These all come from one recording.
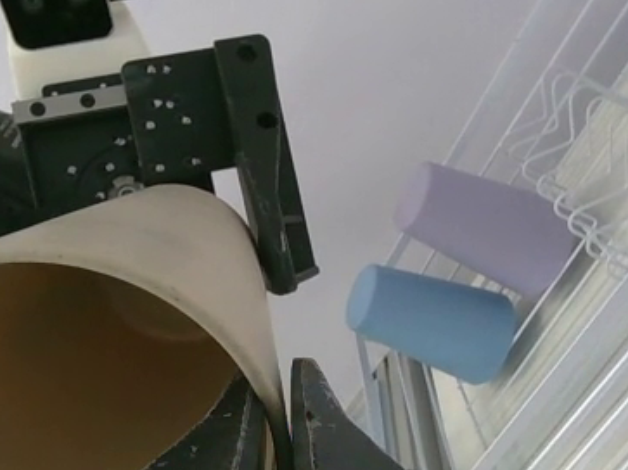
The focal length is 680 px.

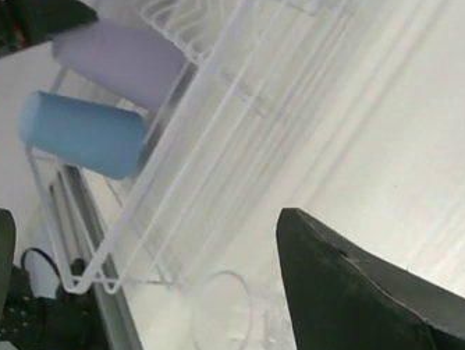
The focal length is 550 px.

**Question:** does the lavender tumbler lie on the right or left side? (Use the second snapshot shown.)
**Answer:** Left

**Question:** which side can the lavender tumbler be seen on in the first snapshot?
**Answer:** Right

